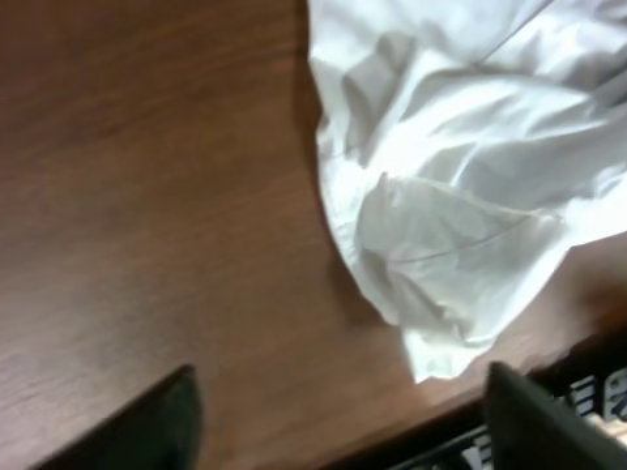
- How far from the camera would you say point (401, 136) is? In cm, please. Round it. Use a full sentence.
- Looking through the camera, point (401, 136) is about 24 centimeters away.
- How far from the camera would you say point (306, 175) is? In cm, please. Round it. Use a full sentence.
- Looking through the camera, point (306, 175) is about 26 centimeters away.
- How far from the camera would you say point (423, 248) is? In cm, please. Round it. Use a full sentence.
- Looking through the camera, point (423, 248) is about 26 centimeters away.
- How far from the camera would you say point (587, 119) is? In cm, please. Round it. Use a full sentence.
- Looking through the camera, point (587, 119) is about 25 centimeters away.
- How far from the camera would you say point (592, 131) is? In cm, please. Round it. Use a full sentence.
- Looking through the camera, point (592, 131) is about 25 centimeters away.
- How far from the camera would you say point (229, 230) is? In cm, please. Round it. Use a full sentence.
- Looking through the camera, point (229, 230) is about 26 centimeters away.
